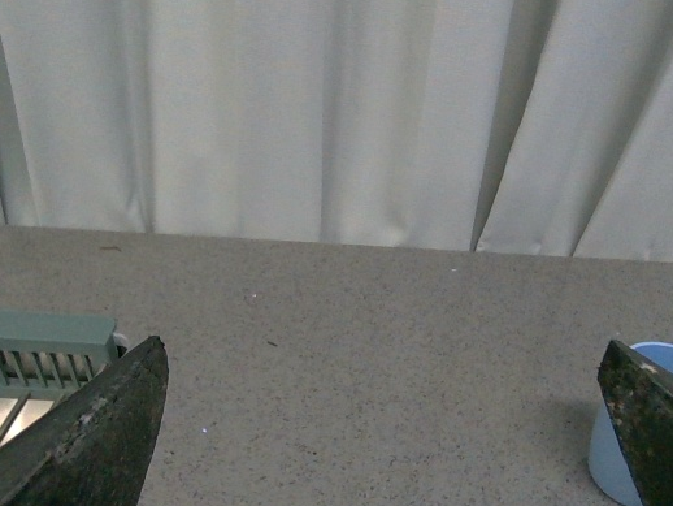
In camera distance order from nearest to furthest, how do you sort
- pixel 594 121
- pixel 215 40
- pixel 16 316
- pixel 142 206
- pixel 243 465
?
1. pixel 243 465
2. pixel 16 316
3. pixel 215 40
4. pixel 594 121
5. pixel 142 206

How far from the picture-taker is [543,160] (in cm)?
57.3

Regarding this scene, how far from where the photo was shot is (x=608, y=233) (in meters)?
0.637

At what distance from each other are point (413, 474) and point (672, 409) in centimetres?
33.8

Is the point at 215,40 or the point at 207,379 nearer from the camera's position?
the point at 207,379

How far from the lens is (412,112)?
0.554 metres

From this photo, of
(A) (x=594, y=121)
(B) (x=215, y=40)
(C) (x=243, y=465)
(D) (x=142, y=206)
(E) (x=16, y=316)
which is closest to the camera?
(C) (x=243, y=465)

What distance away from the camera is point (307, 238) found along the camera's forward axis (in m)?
0.639

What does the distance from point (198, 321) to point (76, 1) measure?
33.2 cm

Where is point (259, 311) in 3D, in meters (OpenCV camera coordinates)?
(-0.079, 0.060, 0.530)

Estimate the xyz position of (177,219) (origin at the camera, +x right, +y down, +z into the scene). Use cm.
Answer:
(-19.3, -4.1, 62.6)

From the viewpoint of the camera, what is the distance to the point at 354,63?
21.07 inches

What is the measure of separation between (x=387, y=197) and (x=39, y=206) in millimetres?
414

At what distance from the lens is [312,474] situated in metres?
0.379

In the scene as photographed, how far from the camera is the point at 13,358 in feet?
1.444

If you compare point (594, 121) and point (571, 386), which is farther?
point (594, 121)

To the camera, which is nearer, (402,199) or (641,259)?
(402,199)

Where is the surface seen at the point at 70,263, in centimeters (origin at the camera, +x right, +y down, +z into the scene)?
(-29.9, 1.2, 57.7)

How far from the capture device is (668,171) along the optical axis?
580 millimetres

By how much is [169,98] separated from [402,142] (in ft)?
0.830

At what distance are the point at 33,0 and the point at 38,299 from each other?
291mm

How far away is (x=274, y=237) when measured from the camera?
0.638 m

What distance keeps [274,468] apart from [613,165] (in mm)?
497
